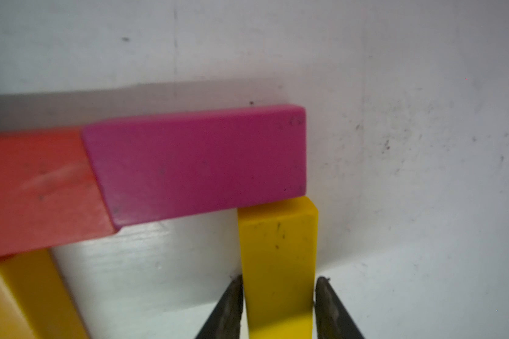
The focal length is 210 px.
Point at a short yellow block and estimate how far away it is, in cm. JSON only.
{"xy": [278, 236], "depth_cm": 6.6}
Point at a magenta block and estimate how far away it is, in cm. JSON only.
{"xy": [198, 160], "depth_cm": 5.0}
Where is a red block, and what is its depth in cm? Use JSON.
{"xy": [34, 189], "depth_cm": 4.3}
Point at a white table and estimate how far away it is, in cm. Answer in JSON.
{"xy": [424, 117], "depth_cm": 8.1}
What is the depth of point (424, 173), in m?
0.090
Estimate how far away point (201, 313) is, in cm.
8.6
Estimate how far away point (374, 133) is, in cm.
7.7
